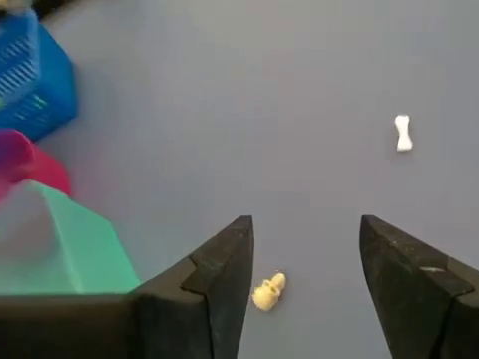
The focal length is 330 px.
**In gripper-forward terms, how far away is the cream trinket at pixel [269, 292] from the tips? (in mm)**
68 mm

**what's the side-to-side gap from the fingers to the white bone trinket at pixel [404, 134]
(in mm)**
Right 76 mm

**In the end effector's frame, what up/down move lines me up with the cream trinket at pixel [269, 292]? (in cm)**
Down 8.0 cm

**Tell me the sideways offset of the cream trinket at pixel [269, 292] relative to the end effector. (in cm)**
Left 1.5 cm

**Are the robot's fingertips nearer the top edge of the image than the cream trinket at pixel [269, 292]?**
Yes

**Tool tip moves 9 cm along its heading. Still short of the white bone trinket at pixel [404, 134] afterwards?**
Yes

